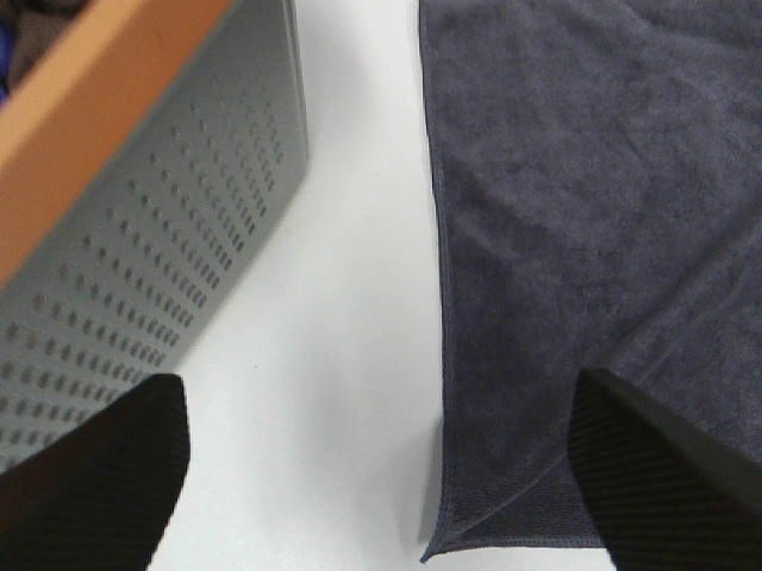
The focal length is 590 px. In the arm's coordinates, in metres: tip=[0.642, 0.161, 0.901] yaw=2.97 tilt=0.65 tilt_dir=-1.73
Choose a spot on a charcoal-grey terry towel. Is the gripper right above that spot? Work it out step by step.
Charcoal-grey terry towel: pixel (597, 124)
Going straight down, the gripper lands at: (370, 426)
Error right in the picture: about 0.132 m
Error up in the picture: about 0.175 m
Picture right, in the arm's axes = (cos(yaw), sin(yaw)) = (cos(2.97), sin(2.97)) = (-0.985, 0.171)
Picture up, in the arm's axes = (-sin(yaw), cos(yaw)) = (-0.171, -0.985)
Move = error right * picture right + error up * picture up = 0.132 * (-0.985, 0.171) + 0.175 * (-0.171, -0.985) = (-0.160, -0.150) m
Target = tip + move = (0.642, 0.161) + (-0.160, -0.150) = (0.482, 0.011) m
Length of the move = sqrt((-0.160)^2 + (-0.150)^2) = 0.219 m
Lined up (within 0.02 m)? 0.219 >= 0.02, so no
